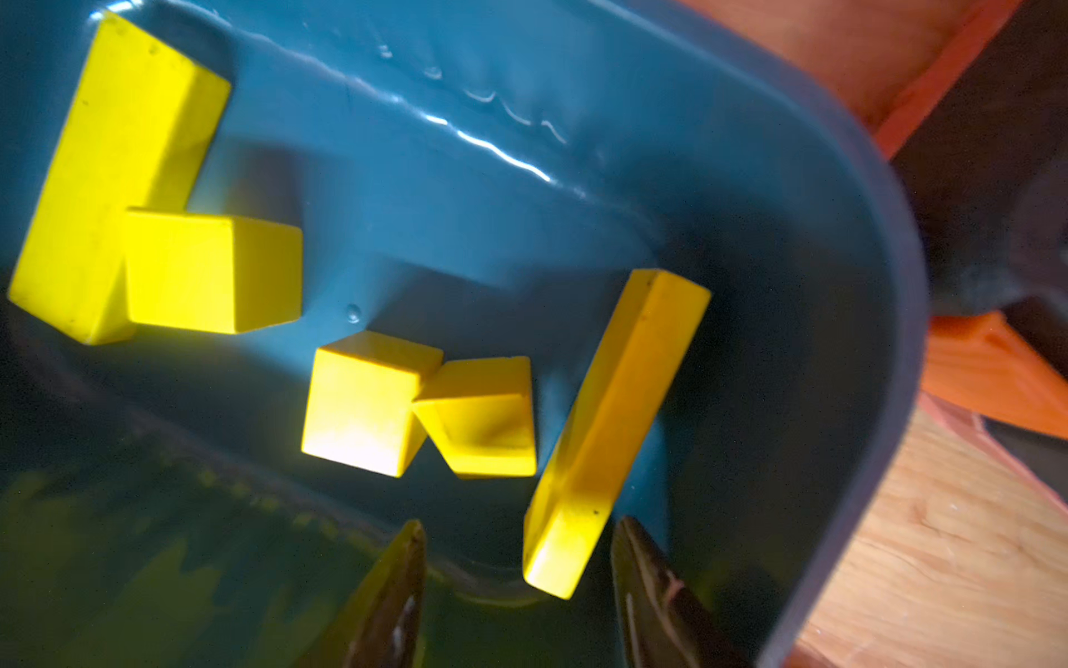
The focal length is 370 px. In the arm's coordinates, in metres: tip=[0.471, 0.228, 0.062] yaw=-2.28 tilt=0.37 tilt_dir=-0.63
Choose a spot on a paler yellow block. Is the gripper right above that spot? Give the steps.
Paler yellow block: pixel (662, 304)
Where the gripper would land: (528, 495)
Offset right in the picture ≈ 0.034 m
Offset up in the picture ≈ 0.056 m
Picture right, in the arm's axes = (cos(yaw), sin(yaw)) = (cos(-2.28), sin(-2.28)) = (-0.651, -0.759)
Picture up, in the arm's axes = (-sin(yaw), cos(yaw)) = (0.759, -0.651)
Move = offset right × picture right + offset up × picture up = 0.034 × (-0.651, -0.759) + 0.056 × (0.759, -0.651) = (0.020, -0.062) m
Goal = tip + move = (0.471, 0.228) + (0.020, -0.062) = (0.491, 0.166) m
Distance to move = √(0.020² + (-0.062)²) = 0.065 m
Lined up (within 0.02 m)? 0.065 ≥ 0.02, so no
